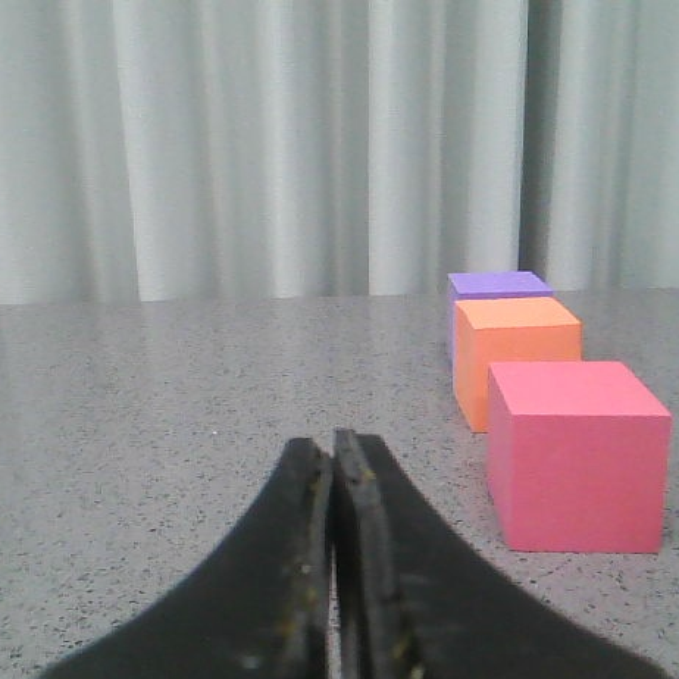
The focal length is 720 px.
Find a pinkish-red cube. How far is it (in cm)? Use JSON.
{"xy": [579, 429], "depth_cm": 27.8}
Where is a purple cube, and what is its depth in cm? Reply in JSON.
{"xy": [468, 285], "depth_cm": 49.1}
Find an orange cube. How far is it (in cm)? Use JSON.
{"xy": [497, 329], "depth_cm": 38.9}
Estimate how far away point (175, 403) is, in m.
0.462
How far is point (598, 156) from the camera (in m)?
0.693
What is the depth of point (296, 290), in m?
0.727
